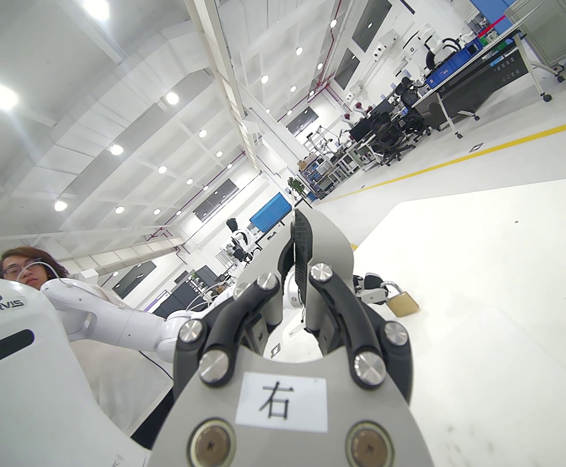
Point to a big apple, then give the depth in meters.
Not in view.
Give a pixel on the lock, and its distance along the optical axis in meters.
(x=401, y=304), 0.36 meters
